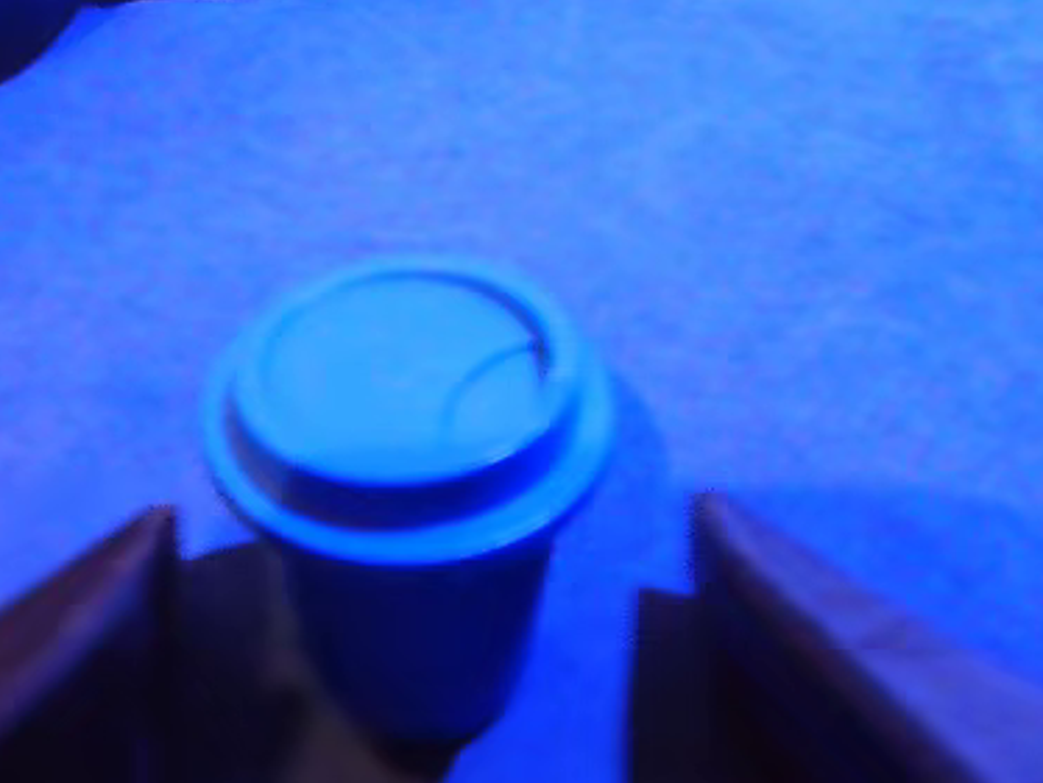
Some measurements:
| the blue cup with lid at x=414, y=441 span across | 3.2 centimeters |
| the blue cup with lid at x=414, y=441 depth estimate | 10.2 centimeters |
